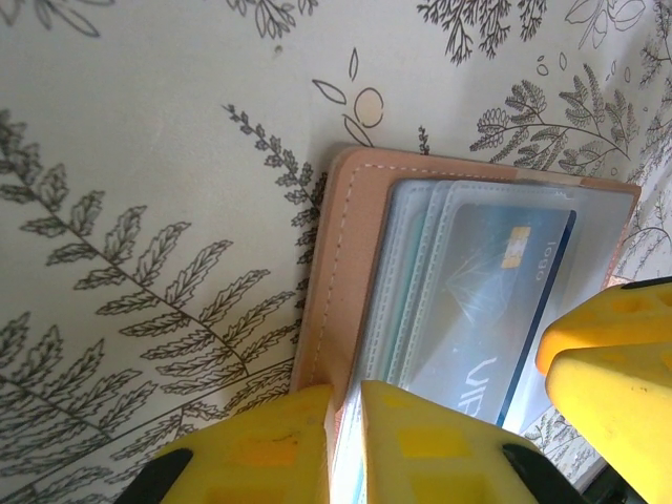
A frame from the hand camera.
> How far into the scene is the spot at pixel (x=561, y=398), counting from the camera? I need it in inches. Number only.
4.2
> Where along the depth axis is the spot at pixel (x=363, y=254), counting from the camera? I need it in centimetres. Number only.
8.5
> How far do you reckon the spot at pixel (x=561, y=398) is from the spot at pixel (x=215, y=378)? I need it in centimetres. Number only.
8.9
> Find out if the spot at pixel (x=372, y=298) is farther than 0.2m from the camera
no
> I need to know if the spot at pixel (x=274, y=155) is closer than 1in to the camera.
no
